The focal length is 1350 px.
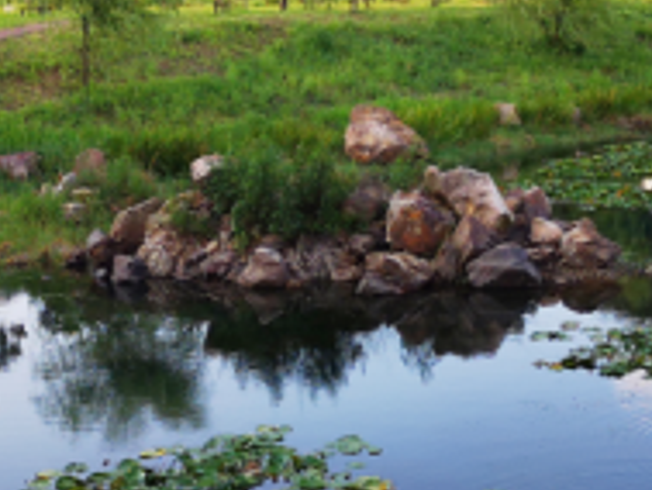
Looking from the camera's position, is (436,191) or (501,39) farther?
(501,39)

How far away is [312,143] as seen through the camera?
2553 cm

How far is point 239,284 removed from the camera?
19.1m

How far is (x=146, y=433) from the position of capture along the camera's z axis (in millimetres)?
12800

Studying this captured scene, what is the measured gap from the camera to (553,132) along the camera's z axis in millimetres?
30695

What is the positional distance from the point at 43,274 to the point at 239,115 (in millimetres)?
10621

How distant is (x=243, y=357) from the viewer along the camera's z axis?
51.5ft

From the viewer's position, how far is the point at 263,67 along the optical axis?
32.8 m

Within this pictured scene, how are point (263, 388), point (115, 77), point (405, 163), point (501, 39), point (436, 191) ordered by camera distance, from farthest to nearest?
1. point (501, 39)
2. point (115, 77)
3. point (405, 163)
4. point (436, 191)
5. point (263, 388)

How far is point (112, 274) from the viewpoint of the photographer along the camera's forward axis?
64.6ft

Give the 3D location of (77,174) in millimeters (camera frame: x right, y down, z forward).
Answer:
(-4357, -1241, 23408)

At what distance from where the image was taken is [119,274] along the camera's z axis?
19.5m

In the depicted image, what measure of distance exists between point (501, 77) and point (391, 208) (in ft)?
53.2

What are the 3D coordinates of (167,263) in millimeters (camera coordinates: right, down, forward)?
(-2332, 275, 19685)

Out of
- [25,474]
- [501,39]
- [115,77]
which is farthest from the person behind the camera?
[501,39]

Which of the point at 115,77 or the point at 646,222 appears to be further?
the point at 115,77

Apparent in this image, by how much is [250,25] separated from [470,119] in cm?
867

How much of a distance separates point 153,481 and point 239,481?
2.36ft

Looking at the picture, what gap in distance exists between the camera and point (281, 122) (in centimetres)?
2655

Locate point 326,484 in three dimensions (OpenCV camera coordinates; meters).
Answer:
(-0.01, 1.95, 11.07)

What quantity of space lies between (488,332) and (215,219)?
5.42 metres

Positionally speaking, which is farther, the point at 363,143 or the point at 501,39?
the point at 501,39

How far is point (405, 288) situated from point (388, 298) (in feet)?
1.03
